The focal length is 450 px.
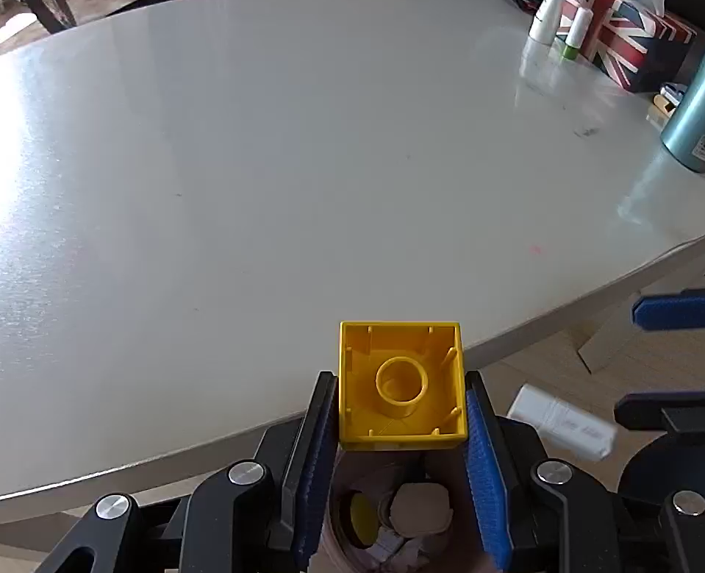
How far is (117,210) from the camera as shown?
0.265 metres

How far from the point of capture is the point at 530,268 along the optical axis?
26.1cm

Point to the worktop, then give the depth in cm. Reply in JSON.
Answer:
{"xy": [218, 191], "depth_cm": 27.8}

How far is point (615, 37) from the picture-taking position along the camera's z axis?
0.403 metres

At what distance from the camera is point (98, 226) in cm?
25.7

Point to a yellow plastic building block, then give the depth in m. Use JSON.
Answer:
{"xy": [400, 393], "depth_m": 0.114}

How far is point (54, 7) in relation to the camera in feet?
4.000

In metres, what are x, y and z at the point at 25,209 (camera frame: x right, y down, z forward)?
(-0.239, -0.053, 0.261)

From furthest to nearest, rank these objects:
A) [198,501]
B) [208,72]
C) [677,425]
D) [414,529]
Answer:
[414,529] → [208,72] → [677,425] → [198,501]

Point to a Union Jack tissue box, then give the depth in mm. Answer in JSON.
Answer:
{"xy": [630, 26], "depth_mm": 376}

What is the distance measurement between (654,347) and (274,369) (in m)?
0.841

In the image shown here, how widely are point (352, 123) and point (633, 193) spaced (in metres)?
0.236

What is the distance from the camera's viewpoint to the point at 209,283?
9.44 inches

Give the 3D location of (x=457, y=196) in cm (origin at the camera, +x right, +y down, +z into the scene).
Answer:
(6.9, -6.0, 29.1)

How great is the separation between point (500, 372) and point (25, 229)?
69.1 centimetres

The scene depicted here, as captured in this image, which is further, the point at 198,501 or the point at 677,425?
the point at 677,425

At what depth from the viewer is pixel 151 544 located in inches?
2.70

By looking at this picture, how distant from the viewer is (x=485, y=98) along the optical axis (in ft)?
1.205

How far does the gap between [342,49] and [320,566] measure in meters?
0.628

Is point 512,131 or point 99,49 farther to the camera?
point 99,49
